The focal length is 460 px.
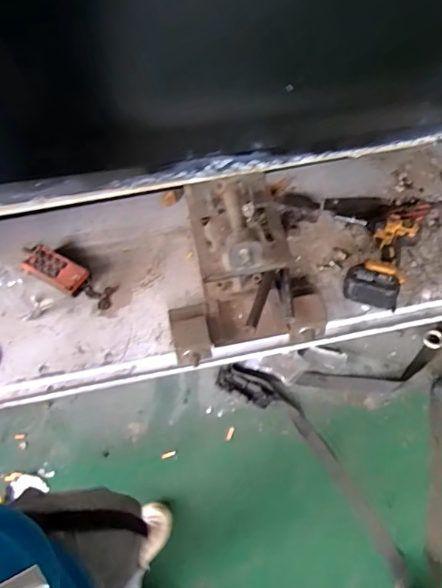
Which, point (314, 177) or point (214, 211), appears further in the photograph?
point (314, 177)

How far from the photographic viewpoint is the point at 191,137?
648 millimetres

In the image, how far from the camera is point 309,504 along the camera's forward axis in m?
1.296

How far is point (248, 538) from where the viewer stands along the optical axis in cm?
125.6

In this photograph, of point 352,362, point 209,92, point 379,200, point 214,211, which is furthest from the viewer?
point 352,362

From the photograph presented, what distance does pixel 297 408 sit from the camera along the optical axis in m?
1.450

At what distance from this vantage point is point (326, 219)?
3.932 feet

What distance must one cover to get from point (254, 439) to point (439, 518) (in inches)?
21.40

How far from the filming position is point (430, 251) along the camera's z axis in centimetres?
112.9

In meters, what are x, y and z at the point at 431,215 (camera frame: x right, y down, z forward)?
(0.540, -0.202, 1.187)

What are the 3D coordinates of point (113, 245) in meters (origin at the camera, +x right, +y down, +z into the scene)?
(-0.283, -0.128, 1.218)

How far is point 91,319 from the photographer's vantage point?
43.32 inches

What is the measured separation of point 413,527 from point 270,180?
1.024 meters

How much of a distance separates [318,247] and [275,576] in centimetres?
85.5

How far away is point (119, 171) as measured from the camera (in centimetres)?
68.1

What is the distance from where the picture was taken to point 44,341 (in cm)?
107.8

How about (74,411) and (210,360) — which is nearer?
(210,360)

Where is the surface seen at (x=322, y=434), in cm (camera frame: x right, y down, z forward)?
(30.9, 42.7, 140.6)

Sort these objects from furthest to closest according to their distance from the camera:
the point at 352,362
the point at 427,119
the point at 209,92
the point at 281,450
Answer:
the point at 352,362 → the point at 281,450 → the point at 427,119 → the point at 209,92

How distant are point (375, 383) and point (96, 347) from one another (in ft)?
2.986

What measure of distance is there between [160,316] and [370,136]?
2.002ft

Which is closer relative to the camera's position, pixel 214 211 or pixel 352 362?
pixel 214 211

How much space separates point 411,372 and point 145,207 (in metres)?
0.984
